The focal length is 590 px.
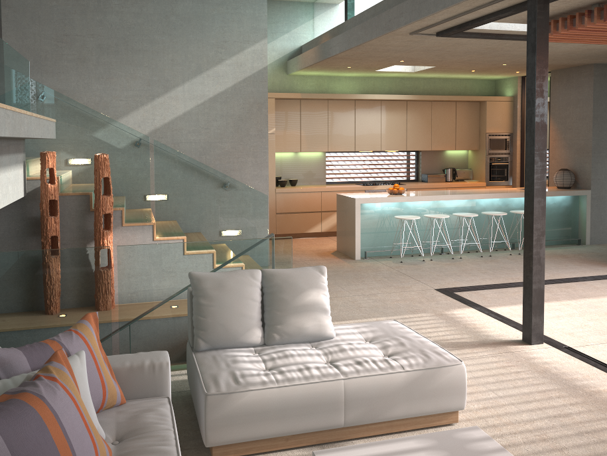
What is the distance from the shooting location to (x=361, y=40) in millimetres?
7182

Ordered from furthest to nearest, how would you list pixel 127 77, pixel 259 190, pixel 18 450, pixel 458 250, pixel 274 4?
pixel 274 4 → pixel 458 250 → pixel 259 190 → pixel 127 77 → pixel 18 450

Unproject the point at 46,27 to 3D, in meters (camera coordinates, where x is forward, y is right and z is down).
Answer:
(6.99, -3.18, -2.47)

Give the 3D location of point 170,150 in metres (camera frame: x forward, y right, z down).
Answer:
(6.36, -1.46, -0.85)

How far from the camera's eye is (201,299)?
383 cm

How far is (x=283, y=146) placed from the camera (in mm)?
10392

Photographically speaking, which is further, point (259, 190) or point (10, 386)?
point (259, 190)

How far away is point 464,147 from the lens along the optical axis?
37.5 ft

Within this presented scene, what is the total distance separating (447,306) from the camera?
6232mm

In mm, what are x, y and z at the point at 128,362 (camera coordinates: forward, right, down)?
(3152, -923, 705)

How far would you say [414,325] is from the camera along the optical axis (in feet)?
18.5

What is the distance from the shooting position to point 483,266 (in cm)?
817

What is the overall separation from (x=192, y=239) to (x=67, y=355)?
3.81 m

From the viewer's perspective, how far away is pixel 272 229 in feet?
33.8

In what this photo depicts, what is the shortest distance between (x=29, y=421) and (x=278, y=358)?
179cm

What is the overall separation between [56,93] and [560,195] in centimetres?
763

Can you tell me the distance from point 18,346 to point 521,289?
211 inches

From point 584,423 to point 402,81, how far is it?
8557mm

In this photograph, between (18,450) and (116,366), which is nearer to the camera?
(18,450)

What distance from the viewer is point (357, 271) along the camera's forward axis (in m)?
7.90

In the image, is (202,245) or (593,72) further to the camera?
(593,72)

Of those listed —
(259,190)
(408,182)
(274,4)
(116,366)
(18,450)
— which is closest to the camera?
(18,450)

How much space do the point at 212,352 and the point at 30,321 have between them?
55.9 inches
